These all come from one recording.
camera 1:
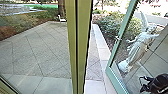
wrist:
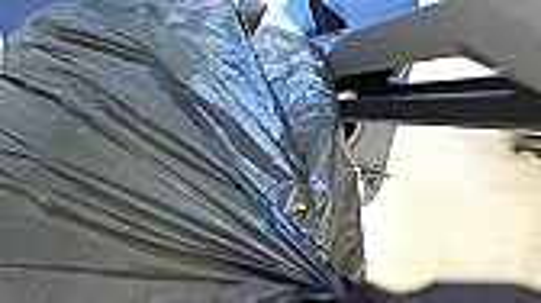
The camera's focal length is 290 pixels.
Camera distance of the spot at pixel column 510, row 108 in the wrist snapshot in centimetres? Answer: 15.0 centimeters
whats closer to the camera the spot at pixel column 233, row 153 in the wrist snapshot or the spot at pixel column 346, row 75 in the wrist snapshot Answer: the spot at pixel column 233, row 153 in the wrist snapshot
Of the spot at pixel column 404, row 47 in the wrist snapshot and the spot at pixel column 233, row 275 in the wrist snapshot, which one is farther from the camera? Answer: the spot at pixel column 404, row 47 in the wrist snapshot
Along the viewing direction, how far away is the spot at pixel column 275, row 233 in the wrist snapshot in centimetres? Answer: 11.6 centimeters
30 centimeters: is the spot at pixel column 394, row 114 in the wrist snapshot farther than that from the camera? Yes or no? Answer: no
